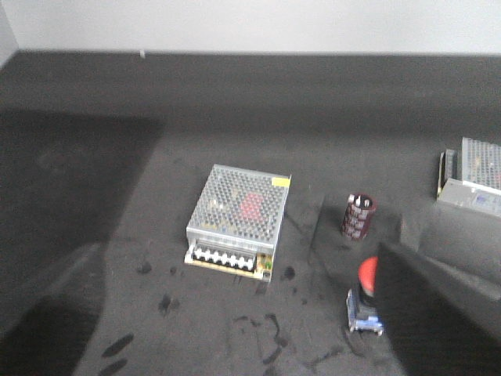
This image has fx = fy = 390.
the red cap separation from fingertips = 25.0 centimetres
